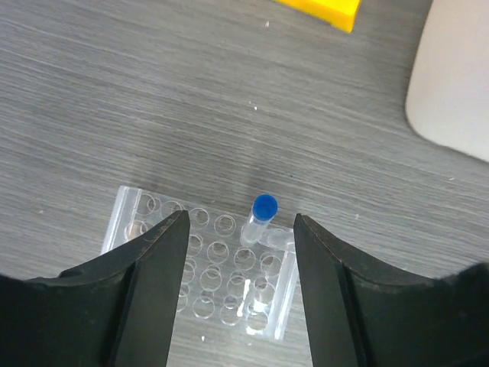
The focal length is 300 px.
Q1. Tell me the sideways offset of the blue-capped test tube relative to the end effector. Report lengths in millimetres. Roughly is fine. Positive means right.
A1. 13

Q2. Approach-axis distance from fingertips to the blue-capped test tube, please. Report lengths in millimetres. Roughly is fine.
A2. 9

